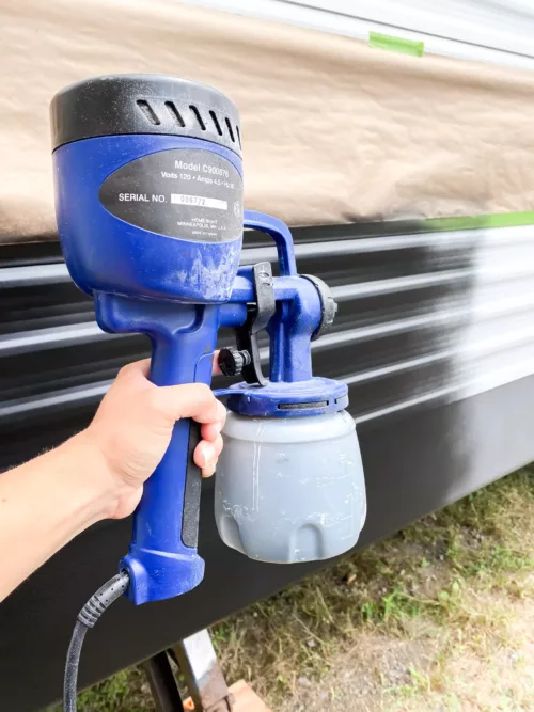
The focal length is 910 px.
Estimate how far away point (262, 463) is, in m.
0.59
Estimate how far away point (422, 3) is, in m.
0.75
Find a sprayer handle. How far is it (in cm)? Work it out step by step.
Position in the image: (177, 470)
Edges: (165, 598), (167, 303)
Size in pixels = √((167 - 165)² + (598 - 303)²) = 295 px
Actual size ≈ 18.1 cm
Distance from the camera = focal length × actual size / size in pixels = 910 × 18.1 / 295 = 55.8 cm
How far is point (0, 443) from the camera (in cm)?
63.2
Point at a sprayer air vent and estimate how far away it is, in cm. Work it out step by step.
Position in the image: (144, 110)
Edges: (52, 106), (238, 114)
Size in pixels = √((238 - 52)² + (114 - 106)²) = 186 px
Actual size ≈ 10.2 cm
Distance from the camera = focal length × actual size / size in pixels = 910 × 10.2 / 186 = 49.9 cm
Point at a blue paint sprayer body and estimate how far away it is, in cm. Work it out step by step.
Position in the image: (185, 297)
Edges: (125, 75), (266, 557)
Size in pixels = √((266 - 125)² + (557 - 75)²) = 502 px
Actual size ≈ 28.9 cm
Distance from the camera = focal length × actual size / size in pixels = 910 × 28.9 / 502 = 52.4 cm
